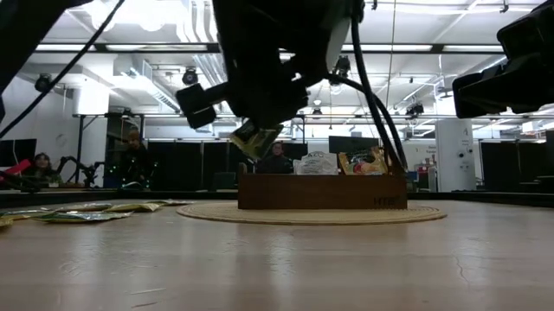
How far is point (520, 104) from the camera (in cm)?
31.7
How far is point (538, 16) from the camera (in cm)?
32.0
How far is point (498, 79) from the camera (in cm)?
32.0
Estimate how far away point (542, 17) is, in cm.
32.0
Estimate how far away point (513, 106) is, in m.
0.326
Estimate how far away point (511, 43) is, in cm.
35.5
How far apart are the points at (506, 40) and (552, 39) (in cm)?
4.5
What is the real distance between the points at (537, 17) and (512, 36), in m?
0.032
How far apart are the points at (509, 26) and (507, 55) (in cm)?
3.8
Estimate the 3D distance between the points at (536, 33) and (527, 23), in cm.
1.5
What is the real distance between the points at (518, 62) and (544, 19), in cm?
5.5
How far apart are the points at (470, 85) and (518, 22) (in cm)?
9.9
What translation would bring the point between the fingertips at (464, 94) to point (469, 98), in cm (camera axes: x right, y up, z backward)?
0.3, -0.5, 0.5
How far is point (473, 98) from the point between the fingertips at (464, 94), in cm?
1.1
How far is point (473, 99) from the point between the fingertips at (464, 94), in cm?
1.1
